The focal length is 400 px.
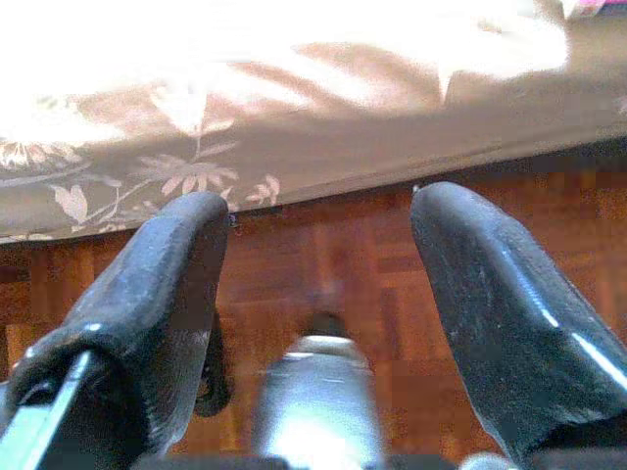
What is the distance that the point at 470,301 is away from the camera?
7.2 cm

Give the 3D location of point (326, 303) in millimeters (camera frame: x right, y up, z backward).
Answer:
(30, -129, -704)

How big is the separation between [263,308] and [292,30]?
1.689 feet

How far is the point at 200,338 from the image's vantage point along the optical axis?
0.254 ft

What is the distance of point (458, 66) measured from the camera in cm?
30.2

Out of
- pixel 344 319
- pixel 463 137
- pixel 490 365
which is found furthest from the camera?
pixel 344 319

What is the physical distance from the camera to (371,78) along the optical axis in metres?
0.306

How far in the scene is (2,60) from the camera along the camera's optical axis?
0.296 m

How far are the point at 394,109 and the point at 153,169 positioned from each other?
229 millimetres

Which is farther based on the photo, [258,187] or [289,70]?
[258,187]

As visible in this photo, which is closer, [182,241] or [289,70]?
[182,241]

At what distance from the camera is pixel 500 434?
0.219ft

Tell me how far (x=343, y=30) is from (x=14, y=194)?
331mm

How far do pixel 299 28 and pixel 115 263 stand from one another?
279 mm

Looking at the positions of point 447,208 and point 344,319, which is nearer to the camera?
point 447,208

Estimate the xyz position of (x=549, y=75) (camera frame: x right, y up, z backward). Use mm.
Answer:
(193, 125, -311)

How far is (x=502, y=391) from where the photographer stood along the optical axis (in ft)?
0.213

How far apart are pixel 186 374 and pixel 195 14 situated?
29.9cm

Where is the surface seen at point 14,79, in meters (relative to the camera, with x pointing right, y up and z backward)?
(-0.226, 0.116, -0.298)

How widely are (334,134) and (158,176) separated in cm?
17.8

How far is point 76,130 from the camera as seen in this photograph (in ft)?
1.028

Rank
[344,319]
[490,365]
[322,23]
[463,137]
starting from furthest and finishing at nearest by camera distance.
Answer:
[344,319] → [463,137] → [322,23] → [490,365]

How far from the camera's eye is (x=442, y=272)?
0.084 meters
